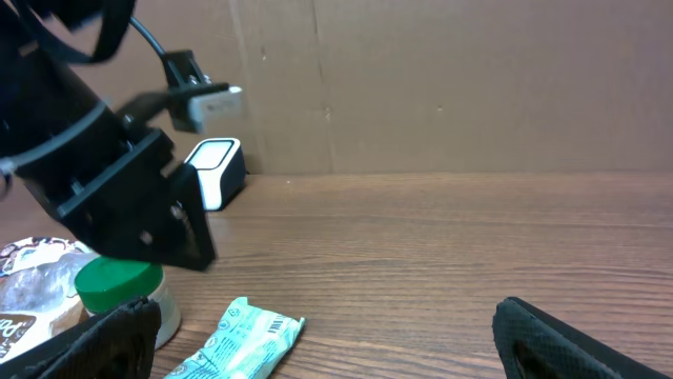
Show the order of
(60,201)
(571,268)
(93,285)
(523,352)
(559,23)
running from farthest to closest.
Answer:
(559,23)
(571,268)
(93,285)
(60,201)
(523,352)

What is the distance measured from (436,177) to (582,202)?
210mm

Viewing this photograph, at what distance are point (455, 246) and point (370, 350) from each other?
17.9 cm

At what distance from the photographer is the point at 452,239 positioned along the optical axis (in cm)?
42.8

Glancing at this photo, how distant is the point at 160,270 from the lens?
1.029ft

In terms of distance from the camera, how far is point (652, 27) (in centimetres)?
45.5

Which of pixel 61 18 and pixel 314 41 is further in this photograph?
pixel 314 41

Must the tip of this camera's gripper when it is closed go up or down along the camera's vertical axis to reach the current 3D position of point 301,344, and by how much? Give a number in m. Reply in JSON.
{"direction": "down", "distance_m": 0.108}

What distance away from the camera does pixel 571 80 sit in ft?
1.65

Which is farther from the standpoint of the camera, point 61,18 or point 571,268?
point 571,268

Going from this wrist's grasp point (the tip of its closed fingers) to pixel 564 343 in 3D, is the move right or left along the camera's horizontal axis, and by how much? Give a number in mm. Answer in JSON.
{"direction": "right", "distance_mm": 47}

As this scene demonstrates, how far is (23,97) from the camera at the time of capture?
0.15 m

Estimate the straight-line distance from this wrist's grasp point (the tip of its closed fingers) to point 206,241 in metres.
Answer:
0.16

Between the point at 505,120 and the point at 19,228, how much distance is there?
84.5 cm

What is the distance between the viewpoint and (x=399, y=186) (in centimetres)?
57.5

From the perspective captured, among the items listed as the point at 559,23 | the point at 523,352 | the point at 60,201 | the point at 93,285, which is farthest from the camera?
the point at 559,23

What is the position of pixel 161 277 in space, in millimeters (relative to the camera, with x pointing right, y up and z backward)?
(-159, -83, -314)

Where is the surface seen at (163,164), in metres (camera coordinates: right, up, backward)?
(-0.093, 0.013, -0.186)

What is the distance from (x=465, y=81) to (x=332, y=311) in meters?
0.41

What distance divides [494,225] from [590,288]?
0.13 m

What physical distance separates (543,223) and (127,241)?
45.9cm

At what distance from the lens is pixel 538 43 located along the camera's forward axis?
0.49 m

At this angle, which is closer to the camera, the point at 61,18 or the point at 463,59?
the point at 61,18

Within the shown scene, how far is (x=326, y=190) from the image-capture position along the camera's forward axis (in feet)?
1.96

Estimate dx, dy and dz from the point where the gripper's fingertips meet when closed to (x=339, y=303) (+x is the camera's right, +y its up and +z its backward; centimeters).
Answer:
(0.6, -8.4, -25.6)

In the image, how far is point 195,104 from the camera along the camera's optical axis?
0.711 ft

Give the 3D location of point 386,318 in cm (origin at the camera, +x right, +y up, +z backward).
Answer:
(5.1, -12.5, -32.8)
